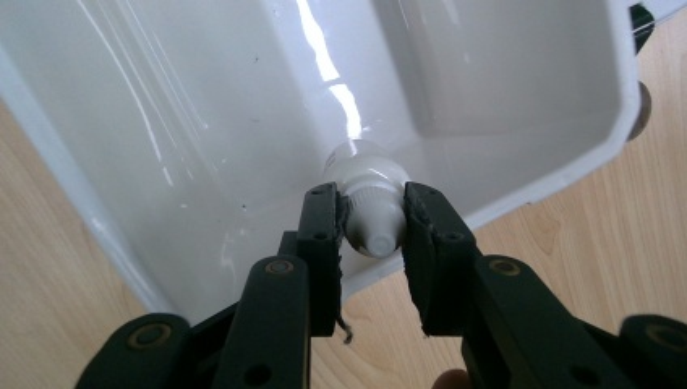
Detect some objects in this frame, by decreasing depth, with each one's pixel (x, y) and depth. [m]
dark green object: [642, 20]; 0.232 m
white plastic bin: [187, 136]; 0.209 m

